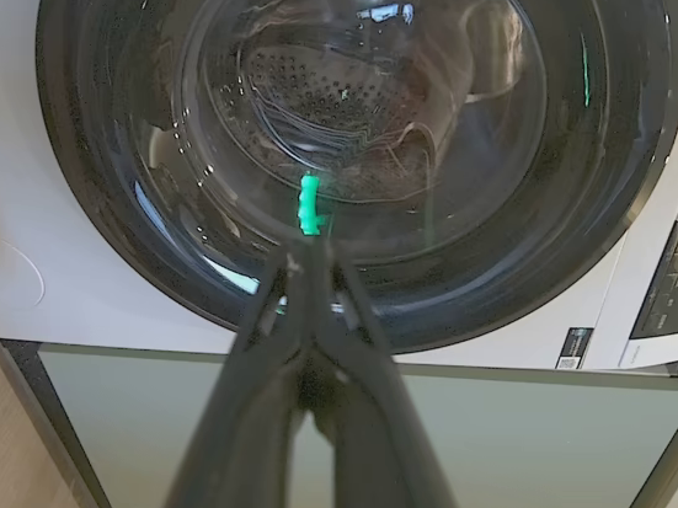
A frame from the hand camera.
In terms of distance to the camera, between the spot at pixel (x=622, y=362) and the spot at pixel (x=590, y=128) the larger belongs to the spot at pixel (x=622, y=362).
The depth of the spot at pixel (x=92, y=305) exceeds that of the spot at pixel (x=149, y=60) by 8in.
In the depth comparison of the spot at pixel (x=331, y=1) and the spot at pixel (x=101, y=484), the closer one is the spot at pixel (x=331, y=1).
The camera sees the spot at pixel (x=508, y=145) at a depth of 19in.
Measured point to point, the spot at pixel (x=508, y=145) and the spot at pixel (x=149, y=60) are 11in apart.
